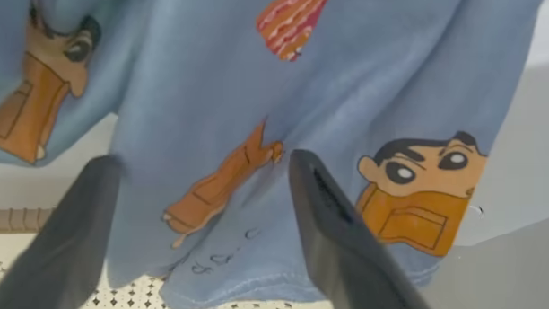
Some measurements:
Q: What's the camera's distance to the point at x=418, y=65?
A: 11.1 cm.
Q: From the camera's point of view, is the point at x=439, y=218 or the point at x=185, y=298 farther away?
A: The point at x=185, y=298.
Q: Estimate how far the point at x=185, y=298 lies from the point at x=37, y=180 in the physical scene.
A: 10.0 cm.
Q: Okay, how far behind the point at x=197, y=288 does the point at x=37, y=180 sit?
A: 3.9 cm.
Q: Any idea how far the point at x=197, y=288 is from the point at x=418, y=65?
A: 11.6 cm.
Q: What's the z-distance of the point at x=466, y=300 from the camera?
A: 40.7 cm.
